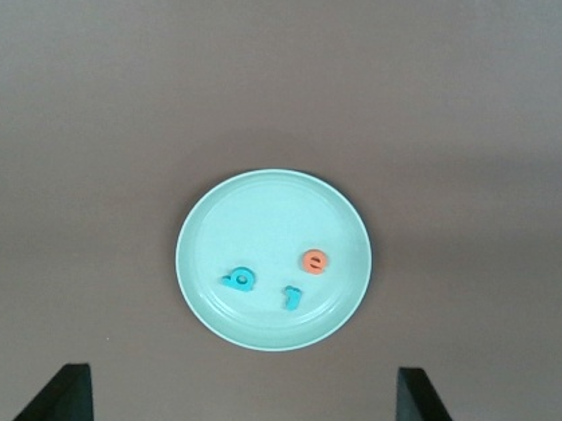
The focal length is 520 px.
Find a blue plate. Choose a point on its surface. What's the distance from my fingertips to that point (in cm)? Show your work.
Where the fingertips would meet: at (249, 378), depth ≈ 16.4 cm
Blue plate: at (248, 284), depth ≈ 54.9 cm
Forward = object depth − fingertip depth = 54.9 − 16.4 = 38.5 cm
Right of the fingertips ≈ -2.6 cm
Down from the fingertips ≈ 4.1 cm
Distance = √(forward² + right² + down²) = √(38.5² + (-2.6)² + 4.1²) = 38.8 cm
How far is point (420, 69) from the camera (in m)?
0.501
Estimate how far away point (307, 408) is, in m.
0.594
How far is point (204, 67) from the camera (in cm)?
50.0
